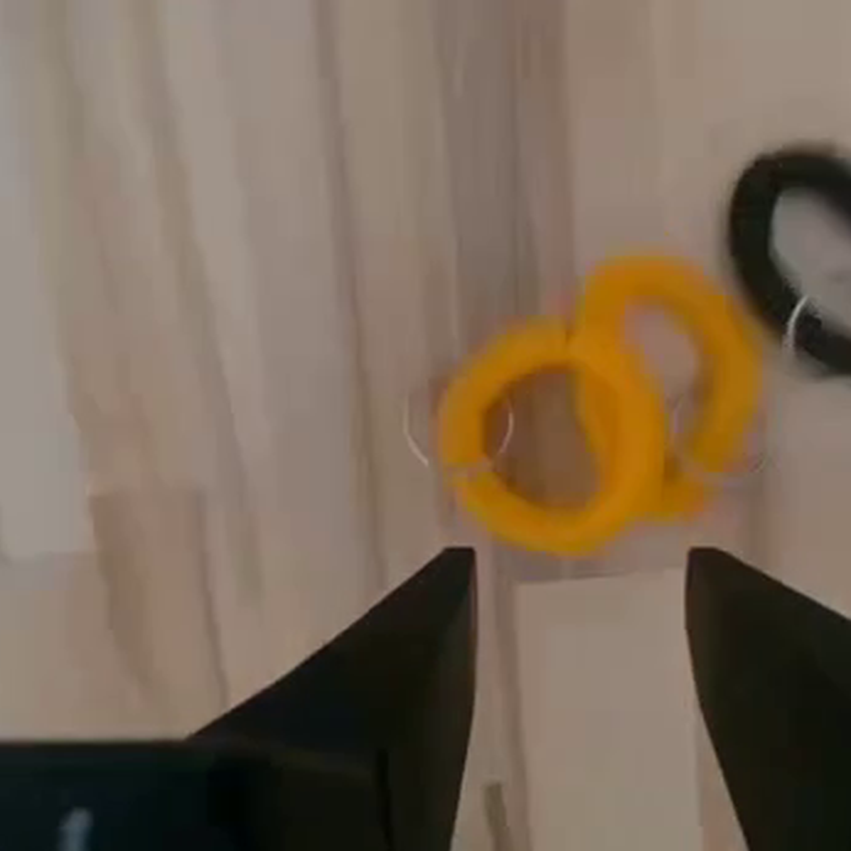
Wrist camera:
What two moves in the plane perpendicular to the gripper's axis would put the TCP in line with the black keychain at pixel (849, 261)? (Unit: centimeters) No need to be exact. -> right by 7 cm, up by 3 cm
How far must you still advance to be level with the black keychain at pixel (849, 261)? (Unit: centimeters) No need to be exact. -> 9 cm
